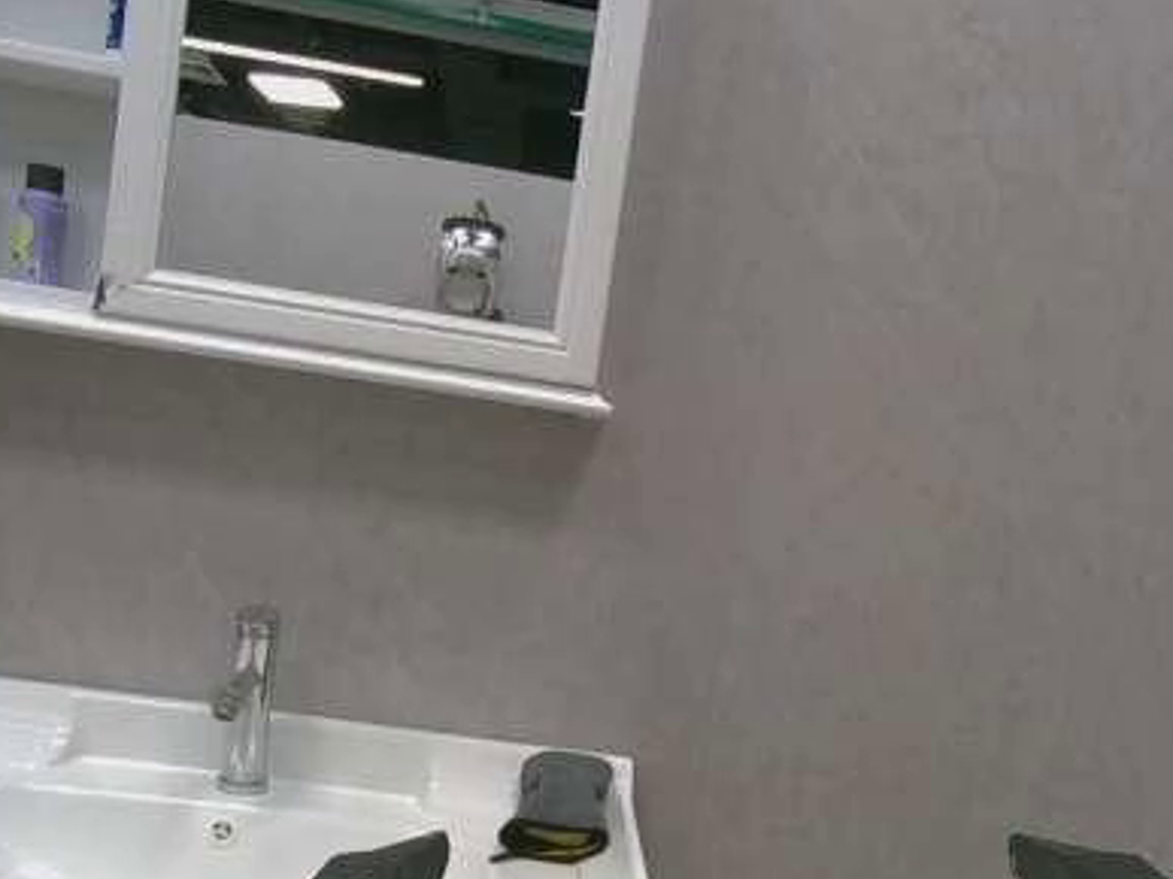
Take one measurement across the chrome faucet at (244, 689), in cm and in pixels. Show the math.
Actual size ≈ 18.7 cm
Edges: (237, 792), (250, 607)
Apparent size = √((250 - 237)² + (792 - 607)²) = 185 px
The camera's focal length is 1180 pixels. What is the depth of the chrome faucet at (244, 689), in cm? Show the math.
Distance = focal length · actual size / apparent size = 1180 · 18.7 / 185 = 119.3 cm
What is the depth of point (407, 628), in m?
1.23
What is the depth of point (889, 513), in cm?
123.1
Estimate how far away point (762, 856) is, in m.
1.28
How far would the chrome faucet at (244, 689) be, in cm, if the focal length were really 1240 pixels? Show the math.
Distance = focal length · actual size / apparent size = 1240 · 18.7 / 185 = 125.3 cm
